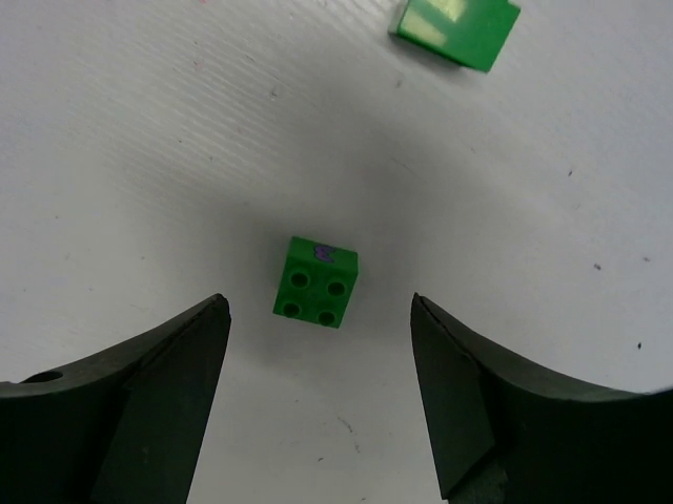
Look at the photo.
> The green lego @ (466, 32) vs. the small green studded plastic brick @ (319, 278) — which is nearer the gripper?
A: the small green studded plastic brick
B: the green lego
A
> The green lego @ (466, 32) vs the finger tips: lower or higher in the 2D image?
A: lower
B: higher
B
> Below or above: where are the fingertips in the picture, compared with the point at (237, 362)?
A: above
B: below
A
